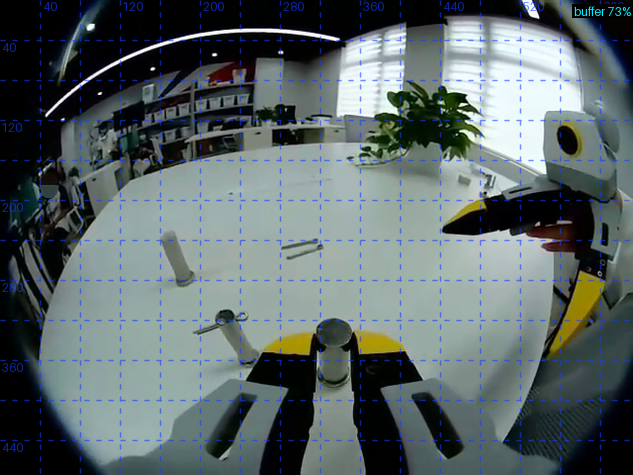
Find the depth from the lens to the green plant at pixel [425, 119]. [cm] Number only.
54.9
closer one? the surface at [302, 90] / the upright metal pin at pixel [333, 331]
upright metal pin at pixel [333, 331]
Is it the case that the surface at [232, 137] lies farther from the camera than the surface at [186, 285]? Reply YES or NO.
YES
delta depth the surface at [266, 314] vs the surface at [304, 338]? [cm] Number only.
9.0
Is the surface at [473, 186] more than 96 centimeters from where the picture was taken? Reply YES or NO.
NO
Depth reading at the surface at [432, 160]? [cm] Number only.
67.7
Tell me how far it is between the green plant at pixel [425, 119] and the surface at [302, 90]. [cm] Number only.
523.9
